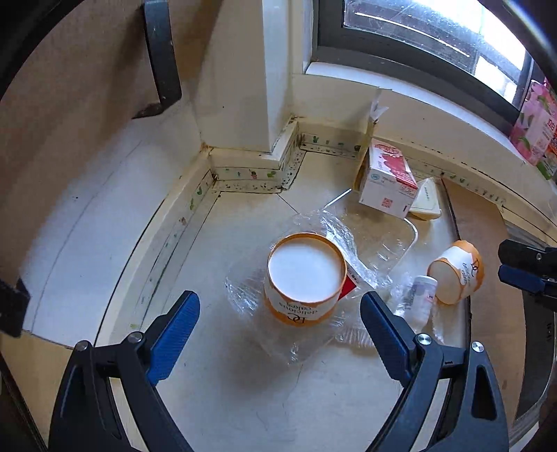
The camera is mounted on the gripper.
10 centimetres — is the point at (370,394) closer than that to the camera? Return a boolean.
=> False
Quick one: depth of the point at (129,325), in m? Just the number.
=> 0.149
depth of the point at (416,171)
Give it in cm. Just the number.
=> 27.7
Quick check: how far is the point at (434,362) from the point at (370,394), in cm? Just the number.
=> 12.2
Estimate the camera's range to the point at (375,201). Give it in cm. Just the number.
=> 18.6
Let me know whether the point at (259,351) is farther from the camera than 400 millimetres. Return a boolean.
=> False
